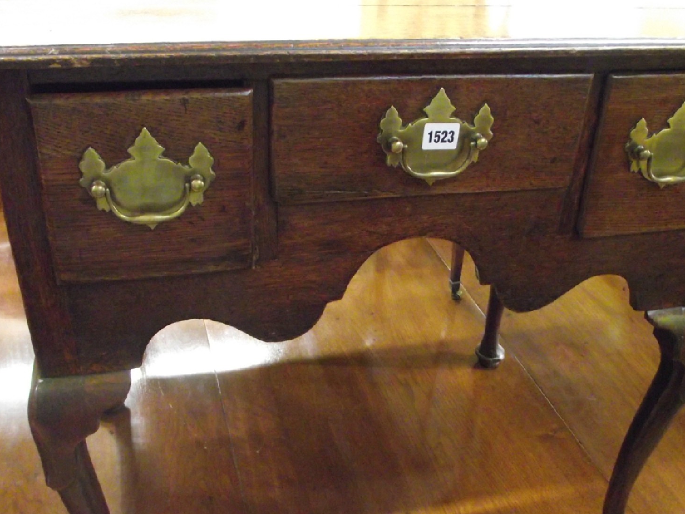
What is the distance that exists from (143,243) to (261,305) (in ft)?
0.42

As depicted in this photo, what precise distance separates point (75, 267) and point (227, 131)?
164mm

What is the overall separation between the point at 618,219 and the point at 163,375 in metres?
0.79

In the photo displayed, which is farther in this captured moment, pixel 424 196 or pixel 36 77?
pixel 424 196

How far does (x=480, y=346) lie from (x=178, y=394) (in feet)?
1.68

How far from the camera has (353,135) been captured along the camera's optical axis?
64 cm

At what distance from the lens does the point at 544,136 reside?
68cm

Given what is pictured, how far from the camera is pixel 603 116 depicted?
69 centimetres

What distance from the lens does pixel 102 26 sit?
23.4 inches

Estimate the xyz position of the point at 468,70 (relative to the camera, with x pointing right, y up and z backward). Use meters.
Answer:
(0.10, 0.15, -0.64)

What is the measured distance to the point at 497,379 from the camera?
129 centimetres

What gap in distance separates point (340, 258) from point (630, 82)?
29cm

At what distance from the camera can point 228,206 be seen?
633mm

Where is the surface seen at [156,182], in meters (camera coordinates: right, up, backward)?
(-0.14, 0.06, -0.60)

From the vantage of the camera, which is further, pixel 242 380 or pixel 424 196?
pixel 242 380

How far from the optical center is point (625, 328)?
1.44 metres

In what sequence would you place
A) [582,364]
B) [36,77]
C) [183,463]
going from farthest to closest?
[582,364]
[183,463]
[36,77]

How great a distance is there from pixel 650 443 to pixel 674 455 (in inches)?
11.7

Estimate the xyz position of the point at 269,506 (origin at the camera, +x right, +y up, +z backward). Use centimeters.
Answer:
(-10, -33, -102)

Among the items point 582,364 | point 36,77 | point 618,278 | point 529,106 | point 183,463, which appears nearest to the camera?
point 36,77

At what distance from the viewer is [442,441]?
1.14 m

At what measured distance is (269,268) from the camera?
0.68 metres
